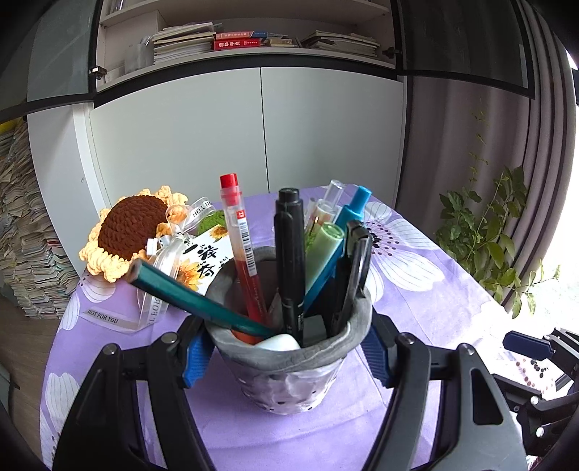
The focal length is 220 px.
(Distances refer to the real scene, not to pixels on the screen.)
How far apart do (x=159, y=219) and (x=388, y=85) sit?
0.783m

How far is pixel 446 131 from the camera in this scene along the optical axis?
1.848 feet

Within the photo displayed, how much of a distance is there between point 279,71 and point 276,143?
0.219 metres

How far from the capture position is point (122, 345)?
164 millimetres

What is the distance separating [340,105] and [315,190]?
340 millimetres

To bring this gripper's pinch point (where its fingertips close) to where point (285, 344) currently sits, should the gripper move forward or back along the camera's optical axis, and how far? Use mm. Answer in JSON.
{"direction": "back", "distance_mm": 50}

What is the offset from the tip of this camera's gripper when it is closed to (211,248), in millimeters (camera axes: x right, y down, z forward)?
(-95, -21, 124)

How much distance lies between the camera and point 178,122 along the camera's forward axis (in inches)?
19.01

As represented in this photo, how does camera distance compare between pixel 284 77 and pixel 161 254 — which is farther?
pixel 284 77

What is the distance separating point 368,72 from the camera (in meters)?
0.566

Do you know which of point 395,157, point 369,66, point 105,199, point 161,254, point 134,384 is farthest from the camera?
point 395,157

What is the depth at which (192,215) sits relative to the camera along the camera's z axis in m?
0.293

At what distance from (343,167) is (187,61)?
59.6cm

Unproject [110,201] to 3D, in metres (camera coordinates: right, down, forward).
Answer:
(-0.561, -0.110, 0.517)

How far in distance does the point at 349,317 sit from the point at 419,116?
0.893 metres

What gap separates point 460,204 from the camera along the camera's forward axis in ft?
1.366

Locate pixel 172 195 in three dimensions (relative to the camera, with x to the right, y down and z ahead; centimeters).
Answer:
(-19.5, -6.8, 32.6)

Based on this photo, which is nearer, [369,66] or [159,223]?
[159,223]

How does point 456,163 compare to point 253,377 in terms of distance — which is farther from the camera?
point 456,163

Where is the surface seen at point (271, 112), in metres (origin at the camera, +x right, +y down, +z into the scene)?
(-0.053, -0.348, 0.550)

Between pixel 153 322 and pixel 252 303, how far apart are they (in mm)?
168

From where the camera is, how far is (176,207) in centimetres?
30.8

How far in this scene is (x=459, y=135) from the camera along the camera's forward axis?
0.514m

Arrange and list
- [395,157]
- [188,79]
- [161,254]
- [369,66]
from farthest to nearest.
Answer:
[395,157], [369,66], [188,79], [161,254]

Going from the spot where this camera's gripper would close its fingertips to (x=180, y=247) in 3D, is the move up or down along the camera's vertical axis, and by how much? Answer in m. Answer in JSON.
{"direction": "up", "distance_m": 0.023}

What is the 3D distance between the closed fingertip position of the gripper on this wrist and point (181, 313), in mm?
149

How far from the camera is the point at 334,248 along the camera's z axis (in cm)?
8.7
